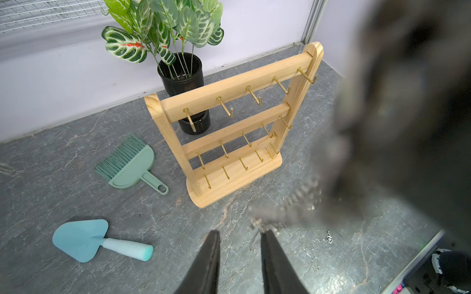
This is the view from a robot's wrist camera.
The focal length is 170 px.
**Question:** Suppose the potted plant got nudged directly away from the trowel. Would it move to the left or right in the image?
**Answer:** right

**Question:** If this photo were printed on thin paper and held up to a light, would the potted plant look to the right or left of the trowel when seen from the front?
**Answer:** right

